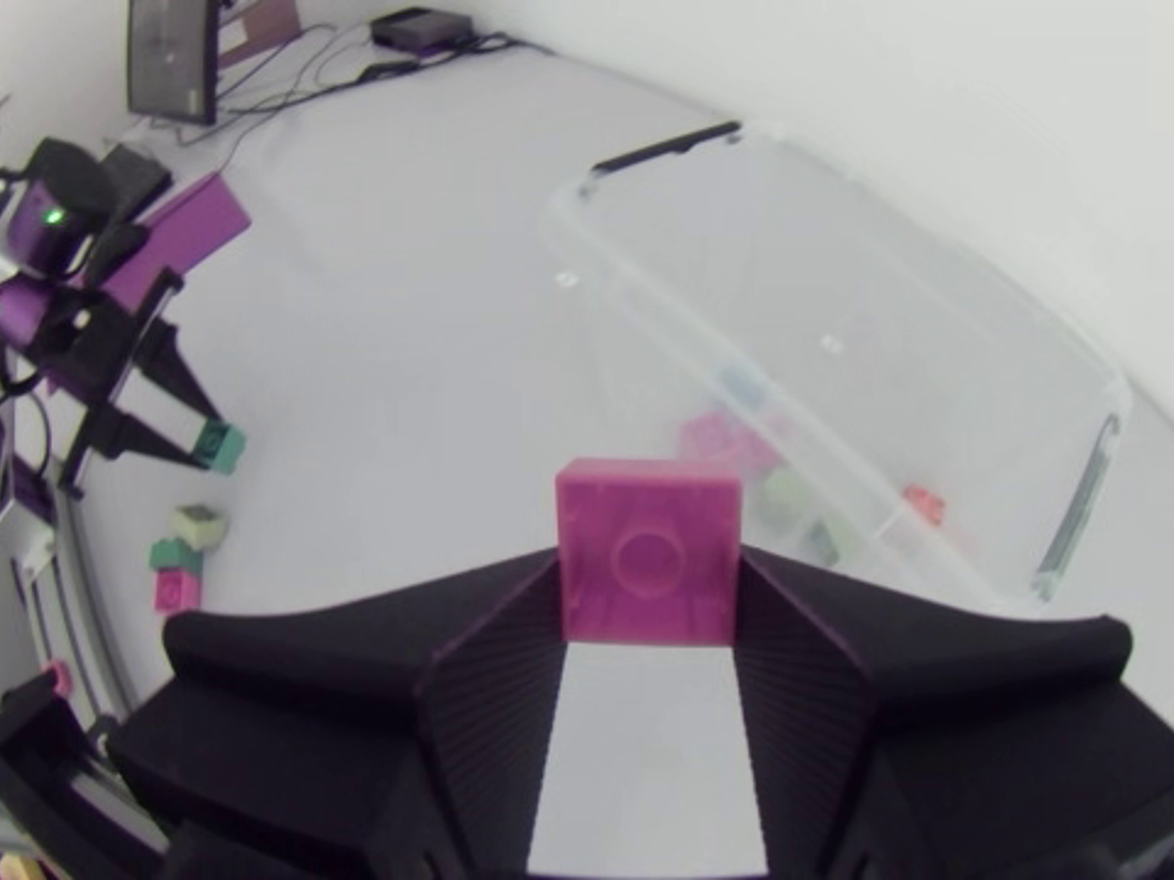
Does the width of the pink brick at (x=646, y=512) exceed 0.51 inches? Yes
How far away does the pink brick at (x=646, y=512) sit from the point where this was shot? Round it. About 4 inches
